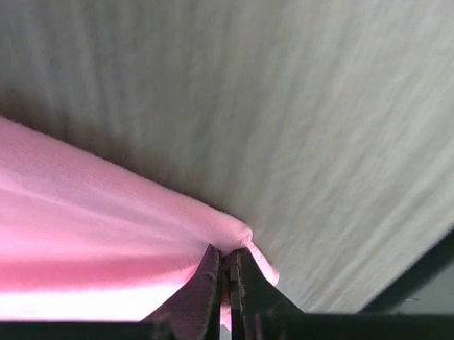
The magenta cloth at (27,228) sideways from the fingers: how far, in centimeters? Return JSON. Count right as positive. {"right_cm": -6.0}
